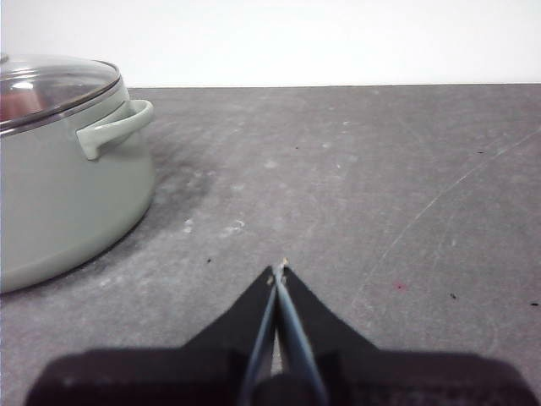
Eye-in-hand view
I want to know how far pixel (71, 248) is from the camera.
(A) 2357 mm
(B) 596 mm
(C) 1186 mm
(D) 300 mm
D
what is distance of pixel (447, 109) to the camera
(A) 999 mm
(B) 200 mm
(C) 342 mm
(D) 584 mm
D
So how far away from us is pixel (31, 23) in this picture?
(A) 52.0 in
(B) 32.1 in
B
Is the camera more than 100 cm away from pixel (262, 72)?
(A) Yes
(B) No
B
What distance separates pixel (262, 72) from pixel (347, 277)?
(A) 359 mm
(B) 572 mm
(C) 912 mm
B
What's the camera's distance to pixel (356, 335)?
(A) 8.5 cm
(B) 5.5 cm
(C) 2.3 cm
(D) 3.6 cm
A
